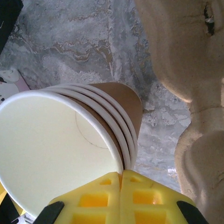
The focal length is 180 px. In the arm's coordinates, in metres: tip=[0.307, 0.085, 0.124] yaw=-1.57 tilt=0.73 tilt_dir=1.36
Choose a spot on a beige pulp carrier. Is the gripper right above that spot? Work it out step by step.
Beige pulp carrier: at (211, 116)
Spot straight below the gripper: (131, 172)
Gap right in the picture ≈ 0.026 m
Gap up in the picture ≈ 0.025 m
Picture right, in the arm's axes = (cos(yaw), sin(yaw)) = (cos(-1.57), sin(-1.57)) = (0.001, -1.000)
Picture up, in the arm's axes = (-sin(yaw), cos(yaw)) = (1.000, 0.001)
Move = gap right · picture right + gap up · picture up = 0.026 · (0.001, -1.000) + 0.025 · (1.000, 0.001) = (0.025, -0.026) m
Target = tip + move = (0.307, 0.085) + (0.025, -0.026) = (0.332, 0.059) m
Length of the move = √(0.025² + (-0.026)²) = 0.036 m
Lined up (within 0.02 m)? 0.036 ≥ 0.02, so no
